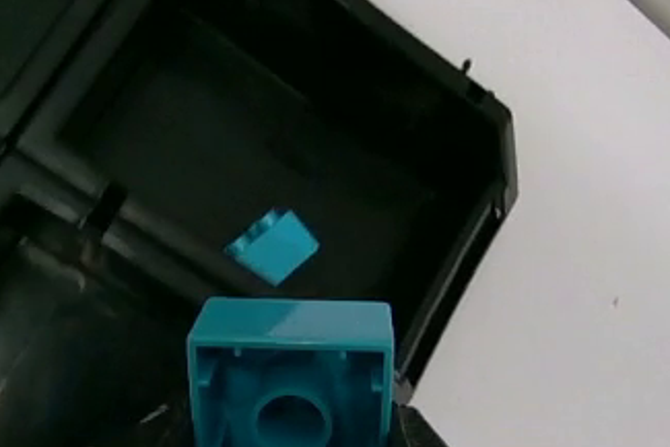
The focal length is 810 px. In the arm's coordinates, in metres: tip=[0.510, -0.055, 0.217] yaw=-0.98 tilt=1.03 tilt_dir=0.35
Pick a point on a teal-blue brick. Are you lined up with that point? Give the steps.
Teal-blue brick: at (291, 445)
Going straight down, the gripper lands at: (292, 419)
Gap right in the image: about -0.005 m
Gap up in the image: about -0.005 m
Image right, in the arm's axes = (cos(yaw), sin(yaw)) = (cos(-0.98), sin(-0.98)) = (0.557, -0.830)
Image up, in the arm's axes = (-sin(yaw), cos(yaw)) = (0.830, 0.557)
Move = gap right * image right + gap up * image up = -0.005 * (0.557, -0.830) + (-0.005) * (0.830, 0.557) = (-0.007, 0.001) m
Target = tip + move = (0.510, -0.055) + (-0.007, 0.001) = (0.503, -0.054) m
Distance to move = sqrt((-0.007)^2 + 0.001^2) = 0.007 m
Lined up (within 0.02 m)? 0.007 < 0.02, so yes
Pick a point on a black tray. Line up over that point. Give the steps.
Black tray: at (460, 270)
Going straight down, the gripper lands at: (292, 419)
Gap right in the image: about 0.129 m
Gap up in the image: about 0.061 m
Image right, in the arm's axes = (cos(yaw), sin(yaw)) = (cos(-0.98), sin(-0.98)) = (0.557, -0.830)
Image up, in the arm's axes = (-sin(yaw), cos(yaw)) = (0.830, 0.557)
Move = gap right * image right + gap up * image up = 0.129 * (0.557, -0.830) + 0.061 * (0.830, 0.557) = (0.122, -0.073) m
Target = tip + move = (0.510, -0.055) + (0.122, -0.073) = (0.632, -0.128) m
Distance to move = sqrt(0.122^2 + (-0.073)^2) = 0.142 m
Already lined up (within 0.02 m)? 0.142 >= 0.02, so no
